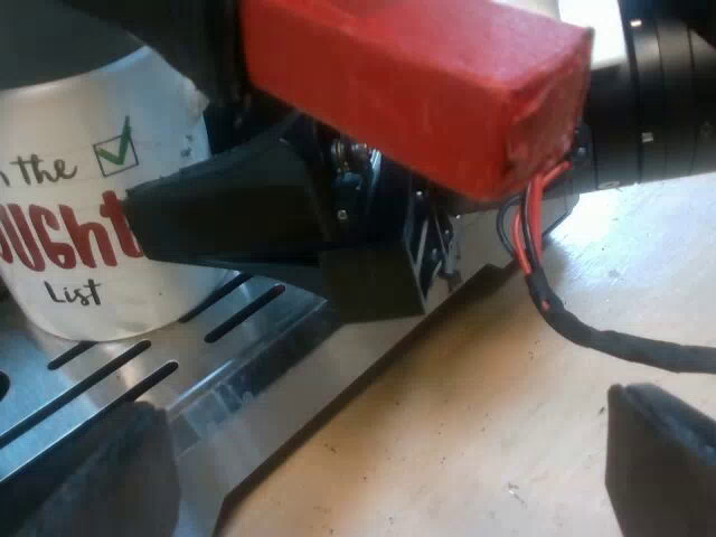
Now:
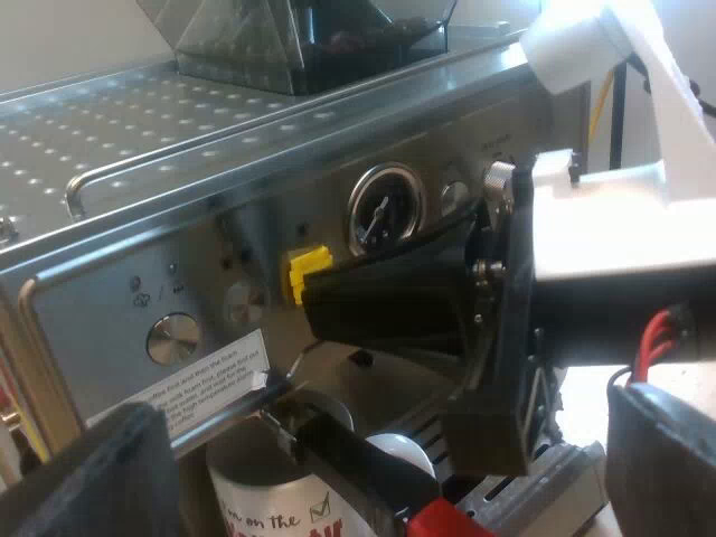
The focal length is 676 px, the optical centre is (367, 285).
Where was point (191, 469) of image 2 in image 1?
out of view
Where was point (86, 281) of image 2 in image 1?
out of view
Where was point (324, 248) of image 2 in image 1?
out of view
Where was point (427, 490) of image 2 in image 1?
out of view
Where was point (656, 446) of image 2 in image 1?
on the gripper
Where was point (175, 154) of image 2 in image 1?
out of view
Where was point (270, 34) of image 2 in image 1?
out of view
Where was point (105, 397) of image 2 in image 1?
out of view
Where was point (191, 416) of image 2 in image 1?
out of view
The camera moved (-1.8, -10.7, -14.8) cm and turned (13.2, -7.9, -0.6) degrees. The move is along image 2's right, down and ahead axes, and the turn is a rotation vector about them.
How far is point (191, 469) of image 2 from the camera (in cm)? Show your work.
Same point in image 1: out of view, so can't triangulate
Depth by eye ≈ 39.3 cm
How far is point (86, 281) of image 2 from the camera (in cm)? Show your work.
Same point in image 1: out of view, so can't triangulate
Depth by eye ≈ 21.2 cm
